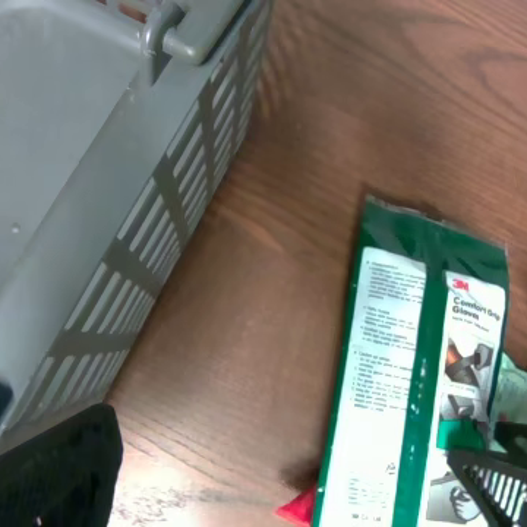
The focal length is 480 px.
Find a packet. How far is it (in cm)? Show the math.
Pixel: (428, 297)
Edge pixels: (341, 361), (496, 378)
Size in pixels = √((496 − 341)² + (378 − 361)²) = 156 px
Actual size ≈ 11.8 cm
Depth = focal length × actual size ÷ size in pixels = 480 × 11.8 ÷ 156 = 36.3 cm
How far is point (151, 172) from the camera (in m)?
0.18
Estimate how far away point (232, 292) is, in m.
0.38
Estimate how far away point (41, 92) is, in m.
0.38
